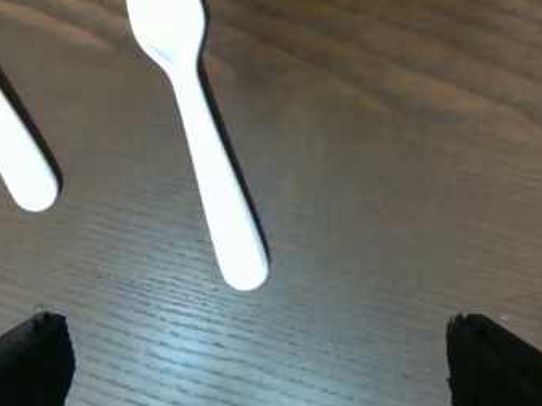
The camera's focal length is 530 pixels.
hand lined up w/ the white spoon near [165, 5] to within 3 cm? Yes or no? no
Is the white spoon near [165, 5] beyond where the jaws end up after a 10 cm advance along their pointing direction? Yes or no? yes
